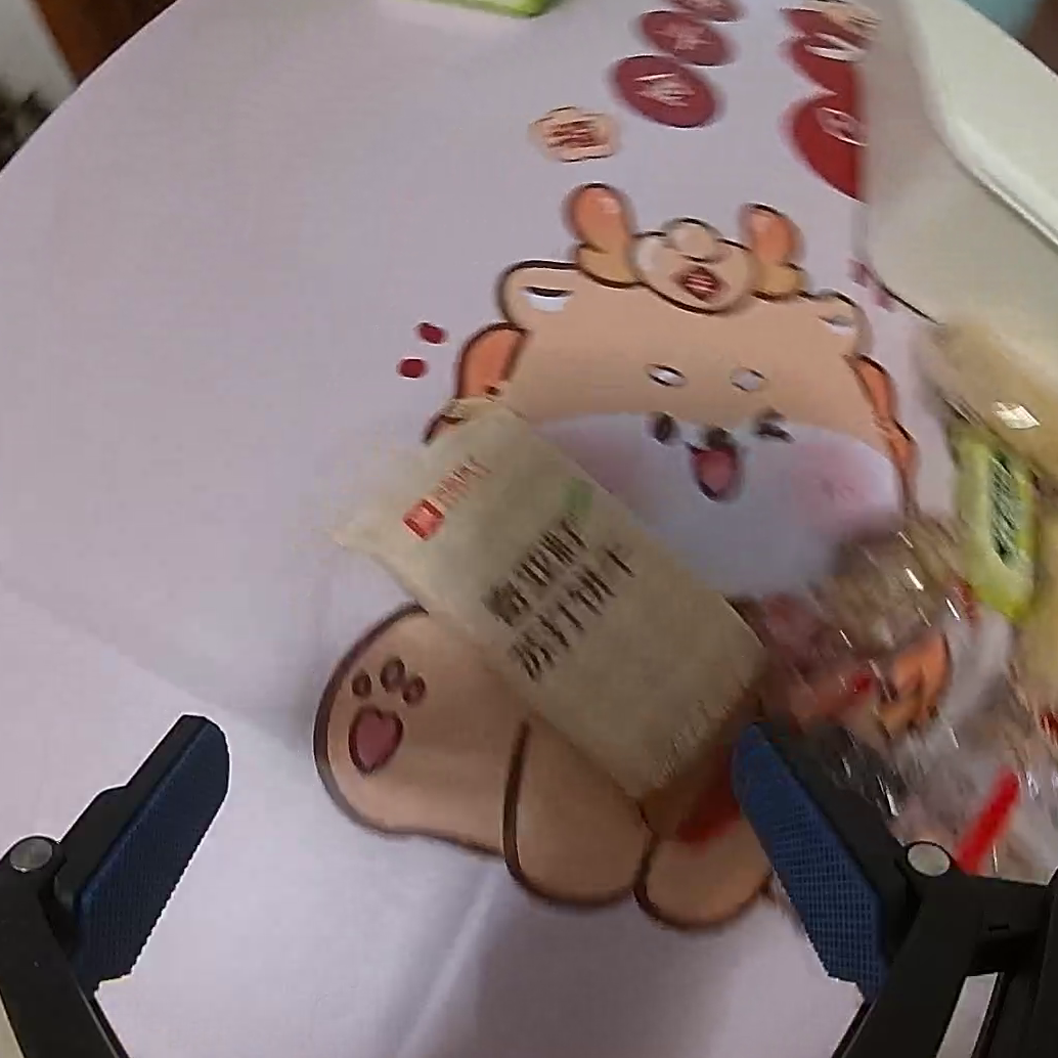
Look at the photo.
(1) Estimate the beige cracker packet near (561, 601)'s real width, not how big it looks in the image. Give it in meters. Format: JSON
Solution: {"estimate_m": 0.068}
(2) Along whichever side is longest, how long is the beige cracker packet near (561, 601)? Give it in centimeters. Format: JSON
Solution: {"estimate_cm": 14.0}
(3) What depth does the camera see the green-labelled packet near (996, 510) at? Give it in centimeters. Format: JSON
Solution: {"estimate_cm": 19.9}
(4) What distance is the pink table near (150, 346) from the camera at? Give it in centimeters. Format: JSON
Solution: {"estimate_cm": 22.7}
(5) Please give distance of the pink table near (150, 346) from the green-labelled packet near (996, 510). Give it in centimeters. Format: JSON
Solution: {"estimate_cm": 36.2}
